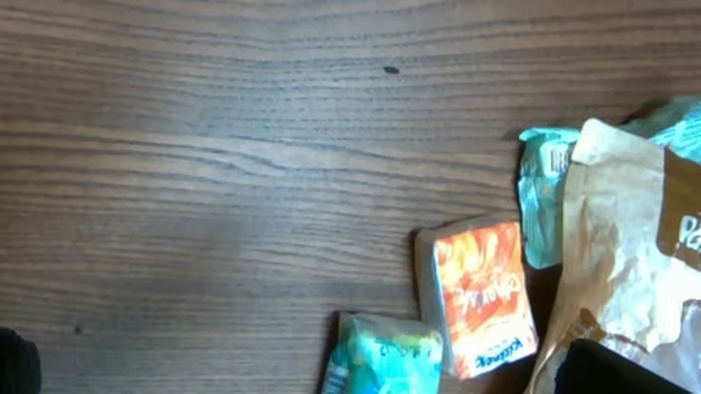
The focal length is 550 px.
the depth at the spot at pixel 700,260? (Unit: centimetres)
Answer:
Roughly 27.7 centimetres from the viewpoint.
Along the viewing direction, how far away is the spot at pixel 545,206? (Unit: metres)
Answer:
It's 0.310 metres away.
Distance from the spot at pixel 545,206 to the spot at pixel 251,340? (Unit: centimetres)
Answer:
Approximately 17.3 centimetres.
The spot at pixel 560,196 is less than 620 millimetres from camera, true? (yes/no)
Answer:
yes
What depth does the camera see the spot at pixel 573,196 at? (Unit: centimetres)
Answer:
Looks like 29.8 centimetres.
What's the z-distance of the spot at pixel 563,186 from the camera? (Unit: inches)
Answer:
11.9 inches, roughly.
